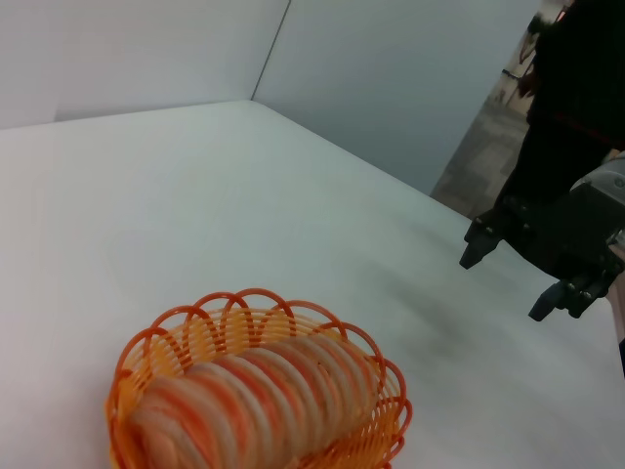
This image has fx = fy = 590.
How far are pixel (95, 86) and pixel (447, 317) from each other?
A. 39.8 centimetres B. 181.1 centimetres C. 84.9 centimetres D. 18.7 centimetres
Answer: A
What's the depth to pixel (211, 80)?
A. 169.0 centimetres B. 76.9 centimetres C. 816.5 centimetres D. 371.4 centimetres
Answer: B
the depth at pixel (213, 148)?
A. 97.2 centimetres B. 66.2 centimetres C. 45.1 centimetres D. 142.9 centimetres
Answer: B
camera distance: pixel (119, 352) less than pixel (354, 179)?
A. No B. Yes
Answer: B
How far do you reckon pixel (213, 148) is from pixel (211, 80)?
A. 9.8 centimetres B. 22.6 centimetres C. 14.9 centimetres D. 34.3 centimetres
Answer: C
